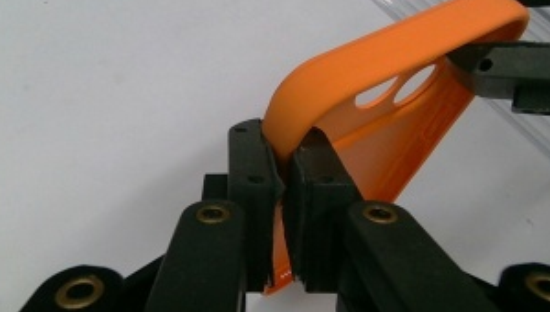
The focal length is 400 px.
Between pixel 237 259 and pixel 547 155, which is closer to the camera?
pixel 237 259

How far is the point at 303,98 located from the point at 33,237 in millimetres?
220

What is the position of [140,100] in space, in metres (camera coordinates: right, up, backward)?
(-0.091, 0.038, -0.263)

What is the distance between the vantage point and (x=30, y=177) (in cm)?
23.9

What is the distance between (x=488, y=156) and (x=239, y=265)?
0.25 metres

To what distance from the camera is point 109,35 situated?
28.0 centimetres

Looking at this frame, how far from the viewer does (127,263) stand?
22.5 cm

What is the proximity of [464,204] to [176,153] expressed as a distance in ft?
0.59

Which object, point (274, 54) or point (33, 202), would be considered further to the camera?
point (274, 54)

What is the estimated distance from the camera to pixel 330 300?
0.23 m

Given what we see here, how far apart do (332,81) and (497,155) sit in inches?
9.13

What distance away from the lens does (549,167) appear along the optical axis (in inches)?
10.37

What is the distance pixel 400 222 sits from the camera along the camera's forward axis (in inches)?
2.74

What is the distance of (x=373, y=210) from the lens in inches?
2.90

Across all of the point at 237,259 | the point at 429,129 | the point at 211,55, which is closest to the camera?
the point at 237,259

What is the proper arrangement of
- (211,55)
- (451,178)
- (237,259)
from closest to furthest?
(237,259), (451,178), (211,55)

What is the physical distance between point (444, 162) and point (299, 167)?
205mm

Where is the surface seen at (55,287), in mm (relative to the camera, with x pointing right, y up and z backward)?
(-34, -20, -59)

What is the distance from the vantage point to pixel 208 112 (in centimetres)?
26.3

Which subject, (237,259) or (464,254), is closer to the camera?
(237,259)

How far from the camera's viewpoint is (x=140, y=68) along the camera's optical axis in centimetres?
27.2

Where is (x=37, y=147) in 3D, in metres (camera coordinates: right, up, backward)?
(-0.154, 0.005, -0.247)

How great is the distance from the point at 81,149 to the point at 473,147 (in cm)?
25.3
